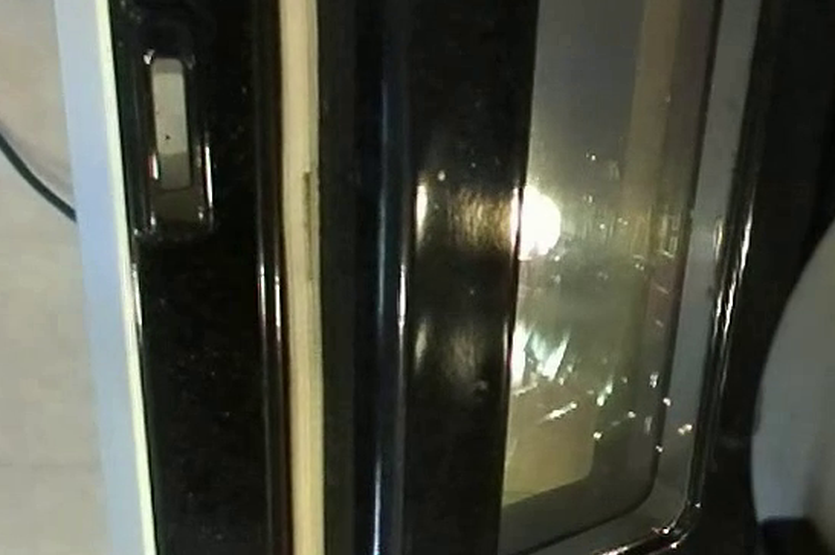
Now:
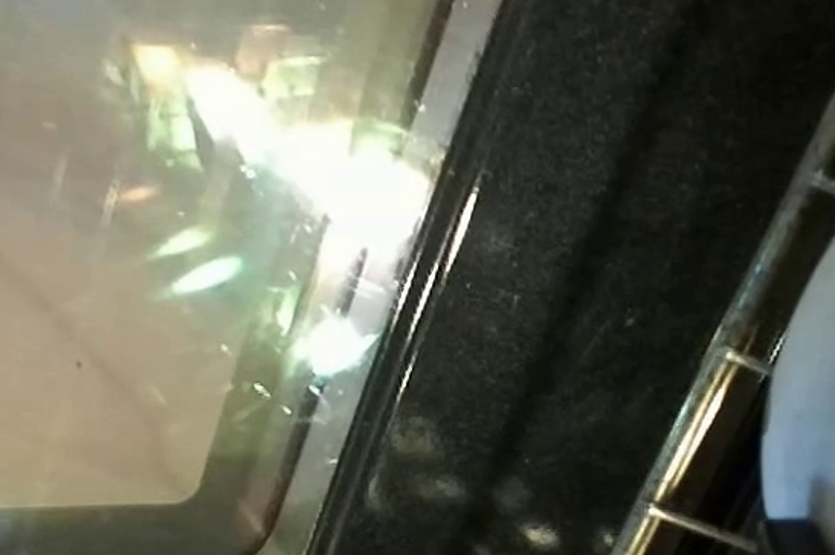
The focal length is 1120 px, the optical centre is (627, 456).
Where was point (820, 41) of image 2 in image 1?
out of view
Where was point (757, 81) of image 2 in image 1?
out of view
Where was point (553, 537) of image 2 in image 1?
hidden
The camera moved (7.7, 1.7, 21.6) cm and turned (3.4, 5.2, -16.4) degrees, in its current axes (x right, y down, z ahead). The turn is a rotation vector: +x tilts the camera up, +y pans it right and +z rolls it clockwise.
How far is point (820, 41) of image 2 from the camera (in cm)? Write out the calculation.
In image 1: out of view, so can't triangulate
Estimated depth ≈ 39.0 cm
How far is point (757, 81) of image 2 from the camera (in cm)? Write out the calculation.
In image 1: out of view, so can't triangulate
Estimated depth ≈ 38.2 cm
